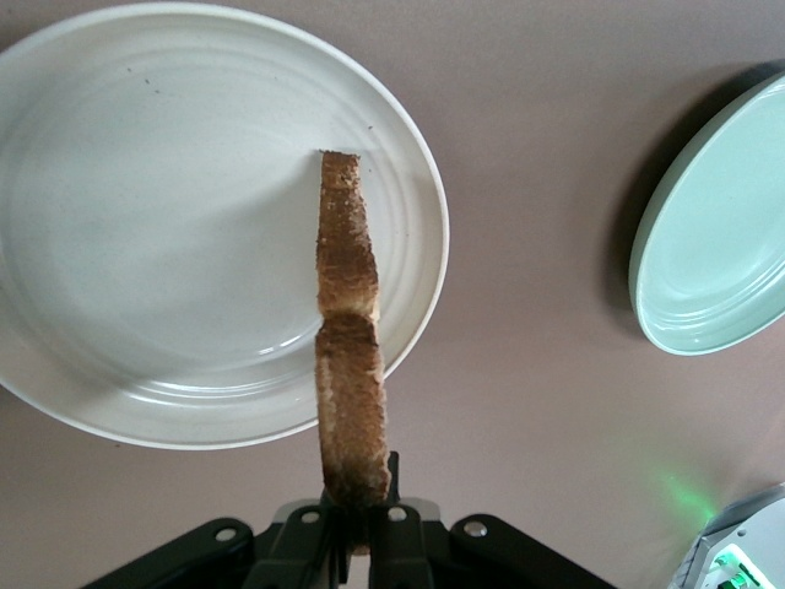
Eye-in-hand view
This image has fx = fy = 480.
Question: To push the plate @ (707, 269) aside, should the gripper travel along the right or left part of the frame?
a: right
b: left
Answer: a

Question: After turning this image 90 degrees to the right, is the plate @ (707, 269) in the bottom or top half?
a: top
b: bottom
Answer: b

